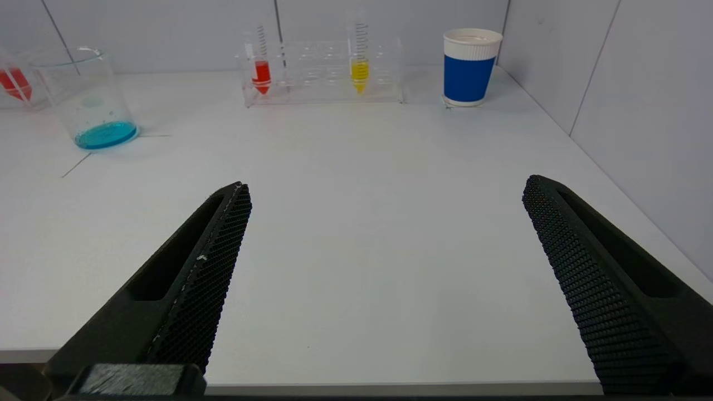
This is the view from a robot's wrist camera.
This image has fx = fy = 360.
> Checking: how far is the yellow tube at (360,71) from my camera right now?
521 millimetres
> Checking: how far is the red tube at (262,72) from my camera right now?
526 millimetres
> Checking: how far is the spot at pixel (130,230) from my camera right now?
321 millimetres
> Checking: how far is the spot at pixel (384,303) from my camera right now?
252 millimetres
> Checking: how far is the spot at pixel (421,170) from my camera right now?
386 millimetres
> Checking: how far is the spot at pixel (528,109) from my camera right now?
499 millimetres
